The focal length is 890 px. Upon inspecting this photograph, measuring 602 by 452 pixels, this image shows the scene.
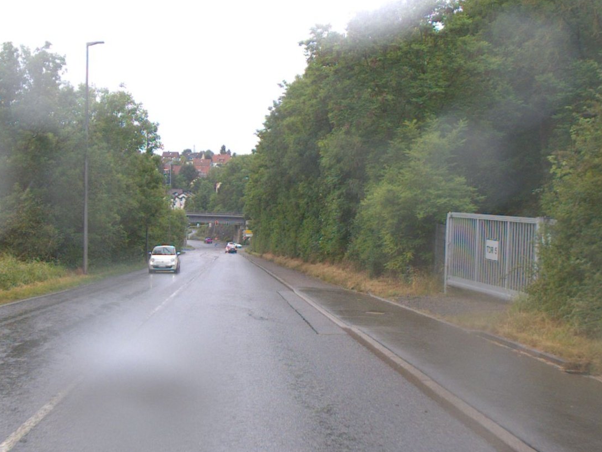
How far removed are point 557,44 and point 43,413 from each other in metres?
31.6

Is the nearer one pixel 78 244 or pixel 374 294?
pixel 374 294

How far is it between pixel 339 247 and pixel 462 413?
3461cm

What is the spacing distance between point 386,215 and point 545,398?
2038 centimetres

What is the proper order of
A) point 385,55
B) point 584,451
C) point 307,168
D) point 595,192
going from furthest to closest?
point 307,168 → point 385,55 → point 595,192 → point 584,451

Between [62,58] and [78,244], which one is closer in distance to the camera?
[62,58]

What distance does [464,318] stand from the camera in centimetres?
1803

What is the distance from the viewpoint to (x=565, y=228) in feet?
54.1

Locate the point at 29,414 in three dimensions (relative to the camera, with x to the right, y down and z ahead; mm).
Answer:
(-2390, 1581, 7678)

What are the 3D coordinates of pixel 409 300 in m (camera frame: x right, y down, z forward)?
(2.99, 1.96, 24.88)

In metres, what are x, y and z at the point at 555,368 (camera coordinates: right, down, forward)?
(3.33, 1.78, 11.87)

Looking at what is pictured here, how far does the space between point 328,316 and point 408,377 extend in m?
8.28

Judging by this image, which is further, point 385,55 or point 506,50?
point 506,50

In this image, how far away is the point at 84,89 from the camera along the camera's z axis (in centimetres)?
4796

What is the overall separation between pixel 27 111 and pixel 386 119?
51.8ft

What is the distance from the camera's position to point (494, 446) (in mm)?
6944

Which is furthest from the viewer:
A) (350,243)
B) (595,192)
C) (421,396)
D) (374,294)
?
(350,243)

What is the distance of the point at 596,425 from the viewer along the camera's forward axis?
295 inches

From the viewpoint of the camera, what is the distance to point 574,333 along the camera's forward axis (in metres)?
14.3

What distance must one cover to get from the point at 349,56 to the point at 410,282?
9.42 meters

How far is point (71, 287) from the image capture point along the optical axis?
101ft

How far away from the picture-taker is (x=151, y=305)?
867 inches

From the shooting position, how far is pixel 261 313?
65.0ft
